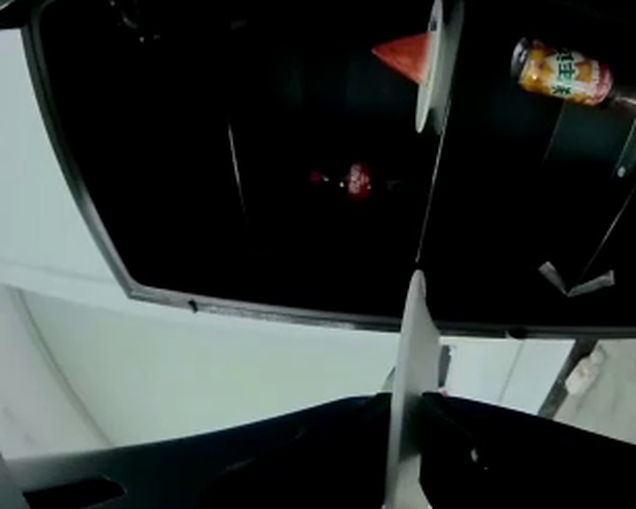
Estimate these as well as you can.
Need depth of the spot at (206,358) from the camera. A rough figure will do. Say it as you would aloud.
=> One hundred twenty-one centimetres.
Straight-line distance, the spot at (206,358) to the spot at (296,393)? A rough figure will do. Say it as you would aloud.
=> Thirty-seven centimetres.
What's the depth to the spot at (362,364)? A rough figure will do. Say it as you would aloud.
=> One hundred four centimetres.
camera to the spot at (146,424) distance pls
A rough figure will do. Say it as you would aloud.
=> One hundred sixty-nine centimetres.
Estimate the real-world distance between the spot at (612,424) and the spot at (146,424). A rough figure will do. Say it as you would aloud.
=> Two hundred eighteen centimetres.
What's the length of the vector from the spot at (362,364) to the spot at (360,318)? A rough figure will do. Say it as you would aloud.
=> Seventy-seven centimetres.
What's the camera's distance to the spot at (612,424)? A rough figure will do. Say it as you would aloud.
=> Fifty-seven centimetres.
The spot at (360,318) is how far from the camera? A rough figure will do. Say it as you would aloud.
=> Thirty-four centimetres.
